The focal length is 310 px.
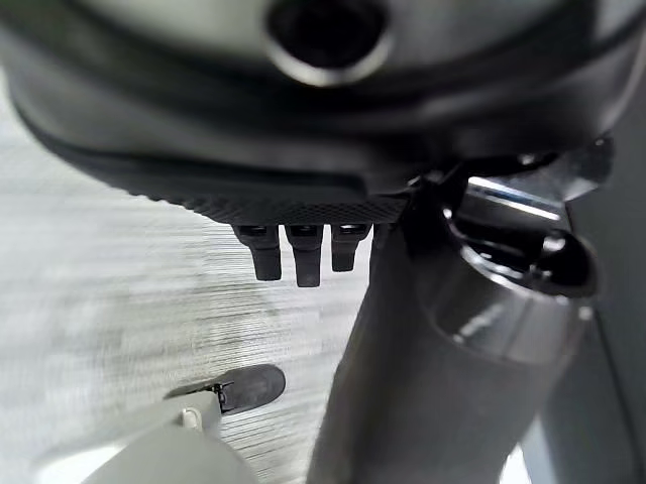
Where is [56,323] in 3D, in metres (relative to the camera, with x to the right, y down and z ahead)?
(-0.426, 0.103, 0.457)

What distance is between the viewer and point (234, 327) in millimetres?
535

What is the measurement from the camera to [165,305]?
508 millimetres

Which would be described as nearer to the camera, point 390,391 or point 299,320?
point 390,391

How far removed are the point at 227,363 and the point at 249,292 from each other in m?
0.123

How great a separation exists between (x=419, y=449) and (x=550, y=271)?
0.159 ft

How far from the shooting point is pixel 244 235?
124mm

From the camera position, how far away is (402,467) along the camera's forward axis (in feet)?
0.241

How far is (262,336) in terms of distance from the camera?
0.547 metres

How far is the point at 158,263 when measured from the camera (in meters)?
0.515

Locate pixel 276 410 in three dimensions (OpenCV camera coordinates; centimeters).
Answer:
(-10.9, 27.0, 52.9)

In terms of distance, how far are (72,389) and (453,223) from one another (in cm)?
60.5

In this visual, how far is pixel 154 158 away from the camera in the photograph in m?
0.059

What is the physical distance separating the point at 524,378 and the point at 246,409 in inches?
19.40

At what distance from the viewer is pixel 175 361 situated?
0.498 metres

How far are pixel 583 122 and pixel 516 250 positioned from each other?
0.025 meters

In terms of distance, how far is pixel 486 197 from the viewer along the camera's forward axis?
0.195ft

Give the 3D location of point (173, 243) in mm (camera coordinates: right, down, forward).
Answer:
(-286, -19, 527)

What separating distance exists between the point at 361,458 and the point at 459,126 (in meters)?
0.080

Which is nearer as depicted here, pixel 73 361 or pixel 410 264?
pixel 410 264
